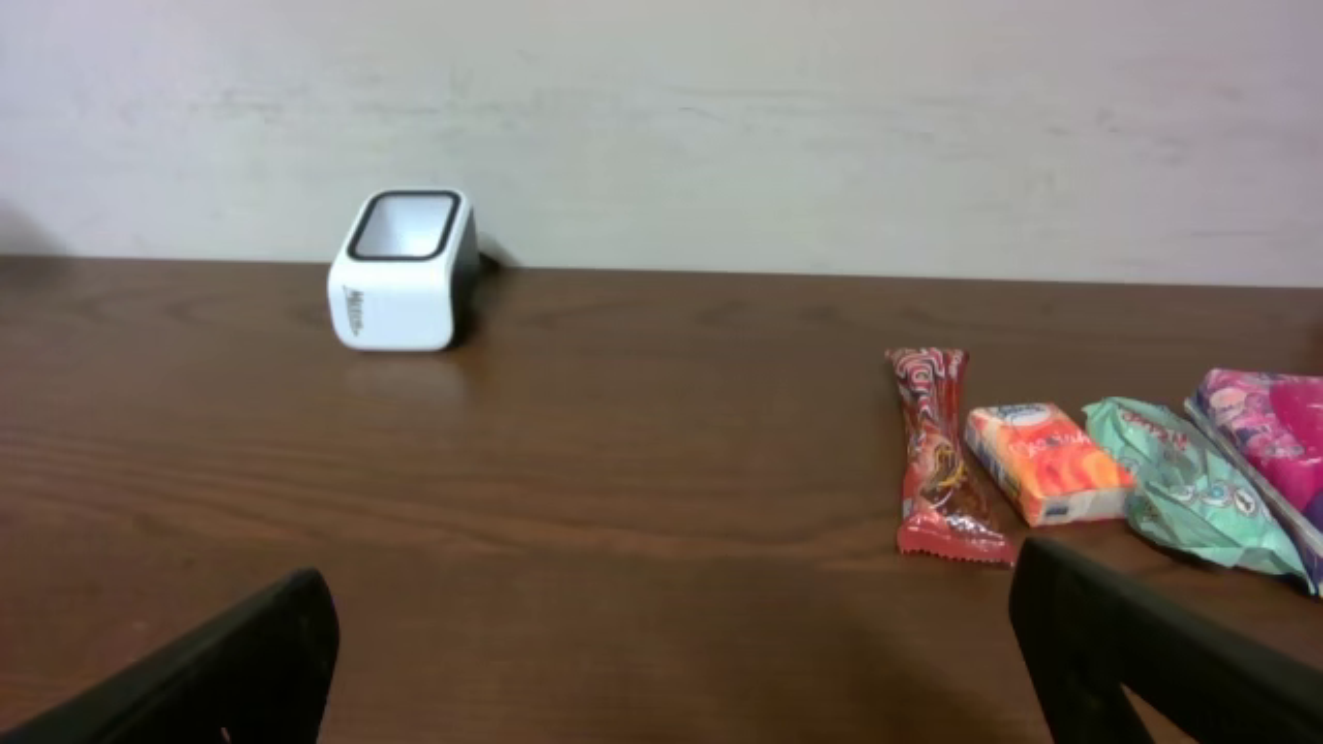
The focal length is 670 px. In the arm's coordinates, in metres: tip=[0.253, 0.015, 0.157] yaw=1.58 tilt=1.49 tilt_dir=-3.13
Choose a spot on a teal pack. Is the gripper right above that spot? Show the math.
Teal pack: pixel (1195, 509)
Going straight down, the gripper lands: below the picture
Error right in the picture: about 0.247 m
Error up in the picture: about 0.170 m
Picture right, in the arm's axes = (cos(yaw), sin(yaw)) = (cos(1.58), sin(1.58)) = (-0.009, 1.000)
Picture up, in the arm's axes = (-sin(yaw), cos(yaw)) = (-1.000, -0.009)
Move = error right * picture right + error up * picture up = 0.247 * (-0.009, 1.000) + 0.170 * (-1.000, -0.009) = (-0.172, 0.245) m
Goal = tip + move = (0.253, 0.015) + (-0.172, 0.245) = (0.081, 0.260) m
Distance to move = sqrt((-0.172)^2 + 0.245^2) = 0.299 m
Lined up (within 0.02 m)? 0.299 >= 0.02, so no
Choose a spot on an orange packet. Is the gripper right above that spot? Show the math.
Orange packet: pixel (1063, 482)
Going straight down, the gripper lands: below the picture
Error right in the picture: about 0.202 m
Error up in the picture: about 0.196 m
Picture right, in the arm's axes = (cos(yaw), sin(yaw)) = (cos(1.58), sin(1.58)) = (-0.009, 1.000)
Picture up, in the arm's axes = (-sin(yaw), cos(yaw)) = (-1.000, -0.009)
Move = error right * picture right + error up * picture up = 0.202 * (-0.009, 1.000) + 0.196 * (-1.000, -0.009) = (-0.198, 0.200) m
Goal = tip + move = (0.253, 0.015) + (-0.198, 0.200) = (0.055, 0.215) m
Distance to move = sqrt((-0.198)^2 + 0.200^2) = 0.281 m
Lined up (within 0.02 m)? 0.281 >= 0.02, so no
